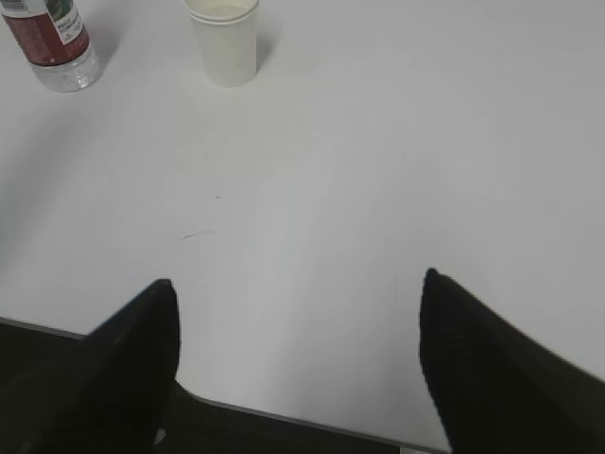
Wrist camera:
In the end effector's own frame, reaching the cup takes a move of 6.0 cm to the left, 5.3 cm up and 33.7 cm forward.
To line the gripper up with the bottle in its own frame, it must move 4.9 cm up.
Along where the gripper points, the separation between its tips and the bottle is 34.9 cm.
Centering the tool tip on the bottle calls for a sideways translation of 21.6 cm to the left.
